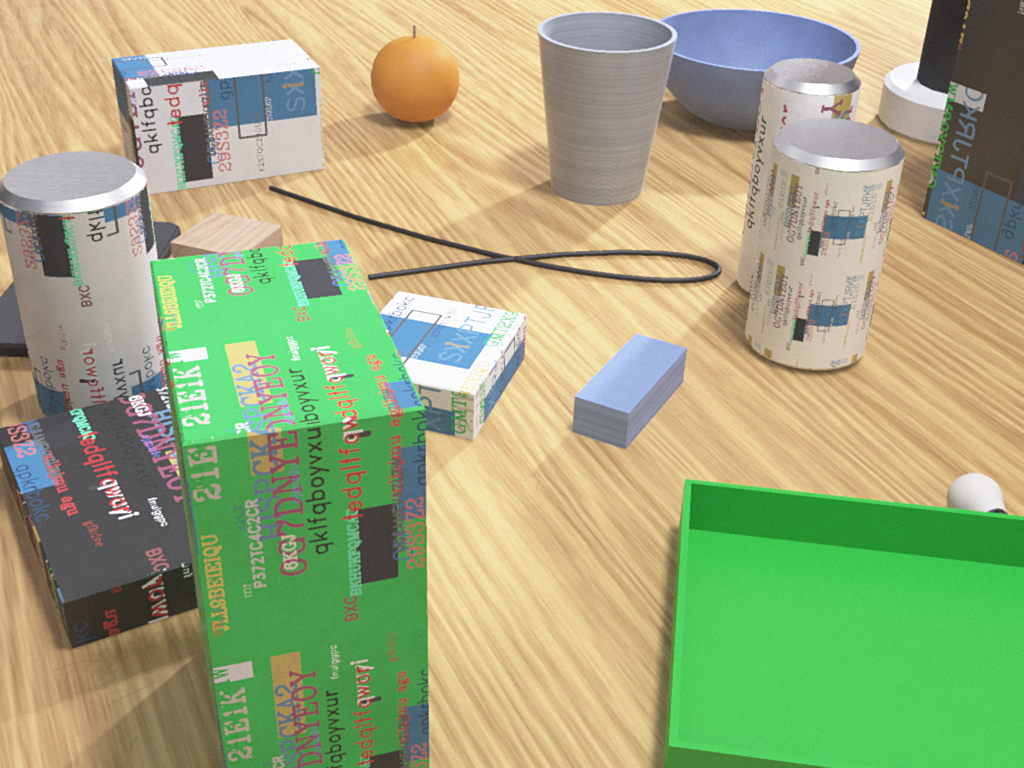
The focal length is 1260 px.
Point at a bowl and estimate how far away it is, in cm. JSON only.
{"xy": [745, 49], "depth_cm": 106.0}
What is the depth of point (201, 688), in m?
0.47
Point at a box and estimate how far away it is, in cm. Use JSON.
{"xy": [456, 357], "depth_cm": 63.0}
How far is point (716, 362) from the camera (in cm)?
68.7
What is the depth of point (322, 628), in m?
0.36
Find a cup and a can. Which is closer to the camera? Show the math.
Cup: pixel (602, 101), depth: about 81.0 cm
Can: pixel (822, 242), depth: about 63.6 cm
Depths: 63.6 < 81.0
Closer: can
